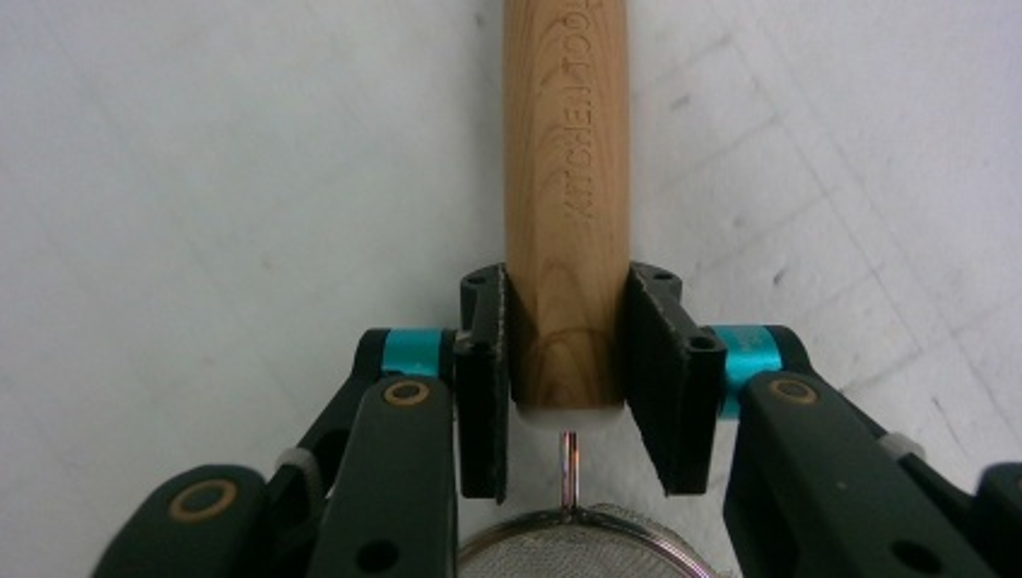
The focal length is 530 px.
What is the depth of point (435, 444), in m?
0.060
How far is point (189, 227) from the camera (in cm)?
10.9
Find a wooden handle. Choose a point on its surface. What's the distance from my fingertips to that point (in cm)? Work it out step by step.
Where the fingertips would meet: pixel (552, 318), depth ≈ 11.2 cm
Wooden handle: pixel (565, 42), depth ≈ 8.5 cm
Ahead = object depth - fingertip depth = 8.5 - 11.2 = -2.7 cm
Right of the fingertips ≈ 0.0 cm
Down from the fingertips ≈ -4.7 cm
Total distance = √(ahead² + right² + down²) = √((-2.7)² + 0.0² + (-4.7)²) = 5.4 cm
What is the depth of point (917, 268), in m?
0.112
